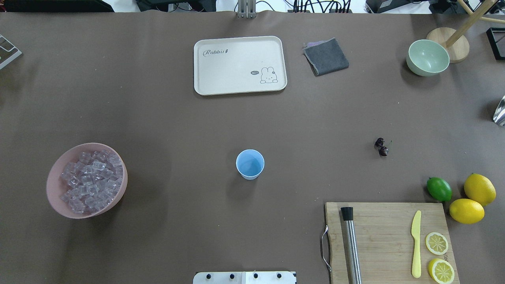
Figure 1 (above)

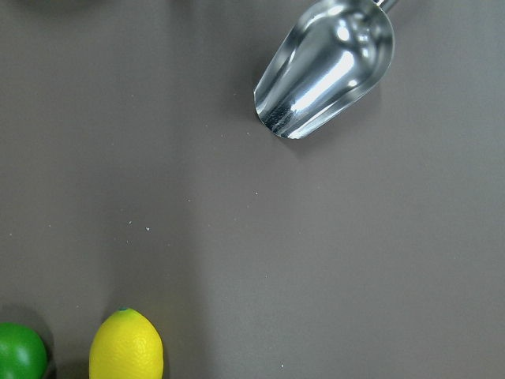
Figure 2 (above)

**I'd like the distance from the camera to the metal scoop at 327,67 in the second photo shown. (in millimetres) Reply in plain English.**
357 millimeters from the camera.

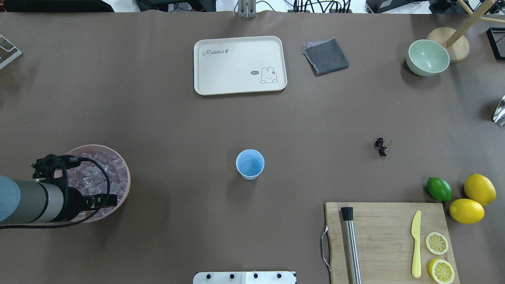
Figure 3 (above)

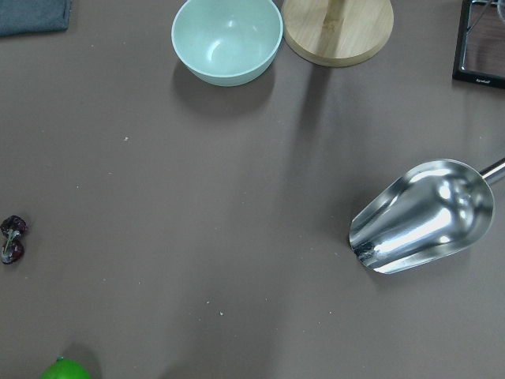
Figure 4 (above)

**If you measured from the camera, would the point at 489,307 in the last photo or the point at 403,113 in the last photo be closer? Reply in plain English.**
the point at 489,307 in the last photo

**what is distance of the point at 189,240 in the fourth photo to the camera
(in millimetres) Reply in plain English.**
Approximately 426 millimeters.

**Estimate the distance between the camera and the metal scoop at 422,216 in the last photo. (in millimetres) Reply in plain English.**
Maybe 389 millimeters.

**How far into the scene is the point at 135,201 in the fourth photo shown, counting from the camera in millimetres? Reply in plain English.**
Estimated at 444 millimeters.

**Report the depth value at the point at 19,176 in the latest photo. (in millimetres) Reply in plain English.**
Approximately 464 millimeters.

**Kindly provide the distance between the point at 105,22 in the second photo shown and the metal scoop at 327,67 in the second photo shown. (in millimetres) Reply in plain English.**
I'd say 234 millimeters.

